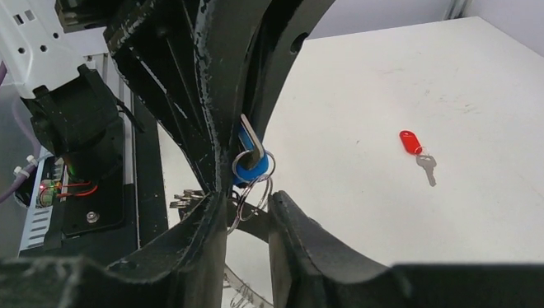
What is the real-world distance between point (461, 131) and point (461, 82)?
0.13 m

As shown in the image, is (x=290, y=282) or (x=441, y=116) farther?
(x=441, y=116)

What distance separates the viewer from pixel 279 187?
1.481 feet

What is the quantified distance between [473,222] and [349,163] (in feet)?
0.52

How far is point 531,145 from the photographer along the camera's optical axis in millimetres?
515

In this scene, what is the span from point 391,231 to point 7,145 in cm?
53.9

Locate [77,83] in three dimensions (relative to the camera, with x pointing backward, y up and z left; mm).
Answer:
(-368, 76, 209)

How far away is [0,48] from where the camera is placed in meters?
0.33

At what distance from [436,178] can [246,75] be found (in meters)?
0.41

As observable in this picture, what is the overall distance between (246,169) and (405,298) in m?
0.12

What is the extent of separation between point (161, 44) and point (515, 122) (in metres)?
0.58

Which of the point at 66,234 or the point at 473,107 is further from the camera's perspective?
the point at 473,107

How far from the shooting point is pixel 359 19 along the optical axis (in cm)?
78.6

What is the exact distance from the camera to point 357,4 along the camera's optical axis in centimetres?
76.0

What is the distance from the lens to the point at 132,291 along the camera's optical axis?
4.0 centimetres

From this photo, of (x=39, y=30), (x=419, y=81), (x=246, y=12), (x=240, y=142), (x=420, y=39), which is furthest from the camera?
(x=420, y=39)

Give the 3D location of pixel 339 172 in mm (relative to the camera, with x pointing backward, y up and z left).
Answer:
(-471, -24, -87)

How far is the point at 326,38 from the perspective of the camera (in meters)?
0.72

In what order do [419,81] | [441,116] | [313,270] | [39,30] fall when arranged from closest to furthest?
[313,270]
[39,30]
[441,116]
[419,81]

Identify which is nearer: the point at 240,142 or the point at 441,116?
the point at 240,142

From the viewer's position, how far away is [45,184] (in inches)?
17.16

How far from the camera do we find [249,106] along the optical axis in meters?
0.14

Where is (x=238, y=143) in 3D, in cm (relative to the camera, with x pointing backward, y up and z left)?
(-14.4, 0.4, 1.4)
